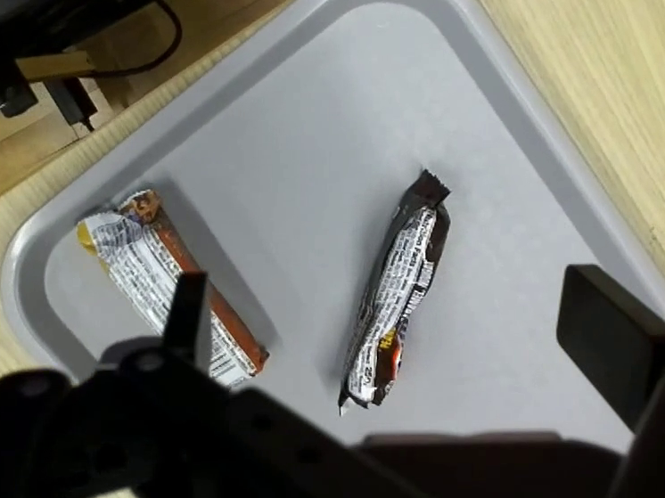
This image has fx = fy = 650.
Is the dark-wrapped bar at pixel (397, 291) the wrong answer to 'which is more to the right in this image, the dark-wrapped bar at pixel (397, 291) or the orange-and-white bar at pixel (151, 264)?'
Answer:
No.
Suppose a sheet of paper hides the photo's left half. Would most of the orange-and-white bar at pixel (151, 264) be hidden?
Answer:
Yes.
